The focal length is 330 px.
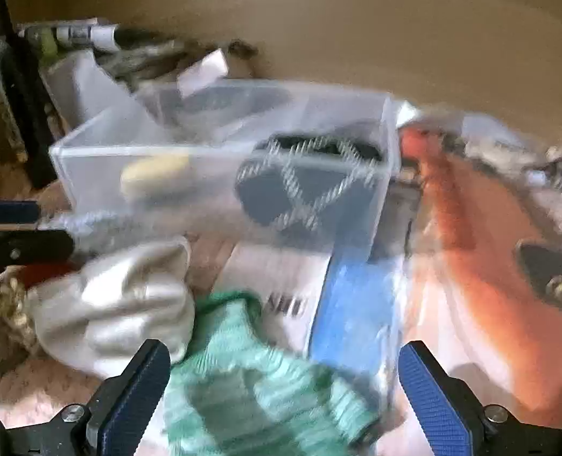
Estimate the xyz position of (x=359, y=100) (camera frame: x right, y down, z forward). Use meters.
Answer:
(0.073, -0.122, 0.292)

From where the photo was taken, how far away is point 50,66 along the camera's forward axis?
11.88 inches

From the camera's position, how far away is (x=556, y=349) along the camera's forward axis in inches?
5.11

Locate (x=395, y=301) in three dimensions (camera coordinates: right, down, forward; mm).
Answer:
(66, 42, 179)

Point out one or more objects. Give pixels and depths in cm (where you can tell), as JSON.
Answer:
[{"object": "white cloth", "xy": [120, 302], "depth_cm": 12.8}, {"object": "blue strip", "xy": [351, 307], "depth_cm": 17.8}, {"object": "green knit cloth", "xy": [260, 410], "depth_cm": 10.9}, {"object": "yellow sponge", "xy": [155, 173], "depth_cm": 20.6}, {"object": "dark bottle", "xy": [18, 82]}, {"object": "clear plastic bin", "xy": [88, 173]}]

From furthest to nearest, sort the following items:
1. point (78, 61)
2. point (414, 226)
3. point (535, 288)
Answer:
point (78, 61), point (414, 226), point (535, 288)

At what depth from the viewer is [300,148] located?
0.237 metres

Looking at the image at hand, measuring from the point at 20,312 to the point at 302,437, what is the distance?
16.7 cm

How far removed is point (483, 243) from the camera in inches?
8.62

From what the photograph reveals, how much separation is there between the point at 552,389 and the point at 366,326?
11.3 cm

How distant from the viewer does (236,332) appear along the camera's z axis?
0.478 feet

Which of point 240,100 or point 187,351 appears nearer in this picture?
point 187,351

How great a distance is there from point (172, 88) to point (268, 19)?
154mm

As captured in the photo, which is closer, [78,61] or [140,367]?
[140,367]

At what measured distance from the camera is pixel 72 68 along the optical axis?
1.043ft

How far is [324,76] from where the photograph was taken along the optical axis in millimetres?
385

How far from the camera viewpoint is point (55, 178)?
1.142 feet

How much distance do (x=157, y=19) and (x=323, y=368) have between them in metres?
0.499
